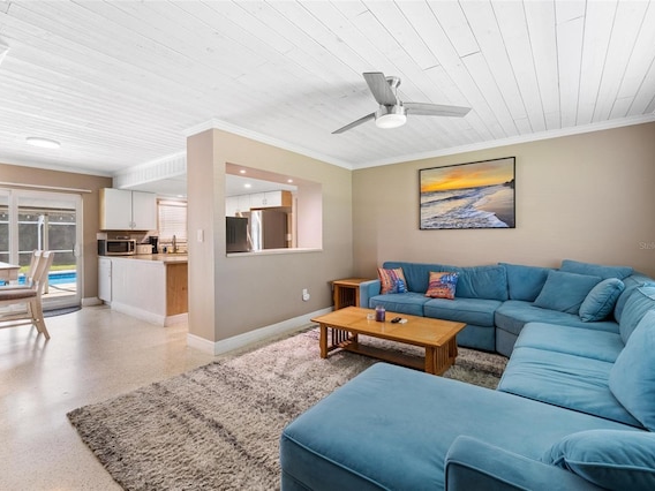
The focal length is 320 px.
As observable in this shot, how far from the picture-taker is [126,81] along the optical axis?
240cm

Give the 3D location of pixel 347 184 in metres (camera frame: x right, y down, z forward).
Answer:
(0.32, -1.00, 5.28)

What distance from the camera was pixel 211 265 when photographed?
328cm

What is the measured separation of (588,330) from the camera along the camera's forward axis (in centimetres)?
265

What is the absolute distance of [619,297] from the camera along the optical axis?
2.79 metres

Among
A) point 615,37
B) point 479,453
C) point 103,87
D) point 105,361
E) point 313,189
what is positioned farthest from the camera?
point 313,189

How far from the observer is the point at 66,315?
477 cm

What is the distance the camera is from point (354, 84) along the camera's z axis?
101 inches

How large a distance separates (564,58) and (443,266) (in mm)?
2570

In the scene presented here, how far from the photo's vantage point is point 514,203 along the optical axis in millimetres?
4072

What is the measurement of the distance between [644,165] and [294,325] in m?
4.19

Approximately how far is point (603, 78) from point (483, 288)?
7.44ft

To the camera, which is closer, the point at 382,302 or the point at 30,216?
the point at 382,302

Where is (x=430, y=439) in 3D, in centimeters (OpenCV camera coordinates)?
(37, 70, 118)

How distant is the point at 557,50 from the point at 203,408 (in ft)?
11.2

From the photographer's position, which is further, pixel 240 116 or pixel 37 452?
pixel 240 116

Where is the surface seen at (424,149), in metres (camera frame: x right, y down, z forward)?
(1.33, -1.33, 4.49)

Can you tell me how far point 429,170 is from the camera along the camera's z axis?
4595mm

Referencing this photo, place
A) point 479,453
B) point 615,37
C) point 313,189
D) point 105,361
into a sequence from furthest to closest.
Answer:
point 313,189
point 105,361
point 615,37
point 479,453

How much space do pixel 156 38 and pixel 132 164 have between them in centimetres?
382

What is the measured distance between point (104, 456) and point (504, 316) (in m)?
3.36

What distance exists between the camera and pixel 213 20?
176 cm

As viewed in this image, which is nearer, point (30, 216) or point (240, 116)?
point (240, 116)
